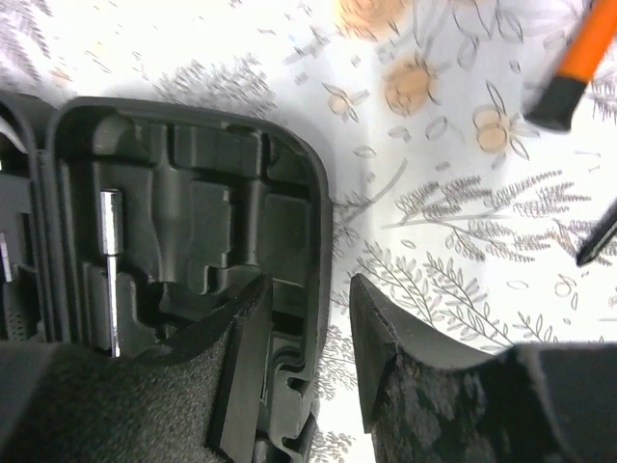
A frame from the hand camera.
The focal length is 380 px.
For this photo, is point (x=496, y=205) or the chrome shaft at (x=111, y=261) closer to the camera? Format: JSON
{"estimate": "point (x=496, y=205)"}
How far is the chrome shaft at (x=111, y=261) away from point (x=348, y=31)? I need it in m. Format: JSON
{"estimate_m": 0.149}
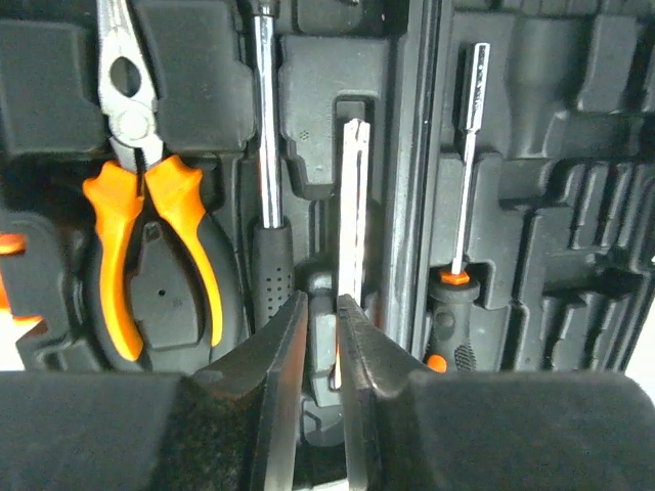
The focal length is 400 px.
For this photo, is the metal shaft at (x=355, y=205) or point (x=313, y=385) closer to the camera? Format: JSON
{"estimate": "metal shaft at (x=355, y=205)"}
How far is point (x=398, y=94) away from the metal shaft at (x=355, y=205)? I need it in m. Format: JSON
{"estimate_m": 0.045}
